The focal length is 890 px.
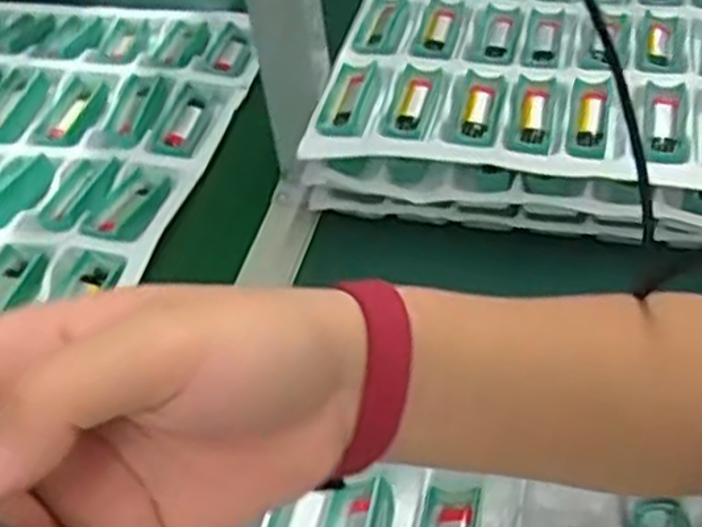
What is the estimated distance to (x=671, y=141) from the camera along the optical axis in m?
0.597

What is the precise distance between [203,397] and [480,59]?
489 mm

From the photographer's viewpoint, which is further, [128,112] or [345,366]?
[128,112]

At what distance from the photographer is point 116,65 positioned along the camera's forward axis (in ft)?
2.789

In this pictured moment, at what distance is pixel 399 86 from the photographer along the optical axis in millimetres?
678

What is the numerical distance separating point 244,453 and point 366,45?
502 millimetres

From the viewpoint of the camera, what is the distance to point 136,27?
0.921 m

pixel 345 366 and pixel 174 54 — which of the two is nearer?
pixel 345 366

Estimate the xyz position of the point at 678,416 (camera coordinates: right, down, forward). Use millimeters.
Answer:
(142, 66, 370)

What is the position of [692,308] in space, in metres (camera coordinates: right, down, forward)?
(0.154, 0.020, 0.386)

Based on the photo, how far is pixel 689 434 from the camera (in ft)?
1.225

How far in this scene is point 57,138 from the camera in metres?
0.777

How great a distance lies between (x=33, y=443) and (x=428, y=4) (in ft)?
1.999

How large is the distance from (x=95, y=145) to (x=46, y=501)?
532 mm

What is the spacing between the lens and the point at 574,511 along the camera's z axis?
0.442 m

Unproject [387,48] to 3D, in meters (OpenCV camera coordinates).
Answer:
(0.031, -0.168, 0.716)

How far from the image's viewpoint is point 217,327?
257 millimetres

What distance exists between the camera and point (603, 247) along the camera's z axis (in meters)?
0.639

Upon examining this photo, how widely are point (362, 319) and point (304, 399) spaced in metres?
0.034

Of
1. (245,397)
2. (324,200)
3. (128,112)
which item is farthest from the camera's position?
(128,112)

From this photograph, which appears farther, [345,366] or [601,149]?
[601,149]

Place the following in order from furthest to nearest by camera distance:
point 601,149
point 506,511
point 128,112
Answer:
point 128,112
point 601,149
point 506,511

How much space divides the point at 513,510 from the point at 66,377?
0.909ft
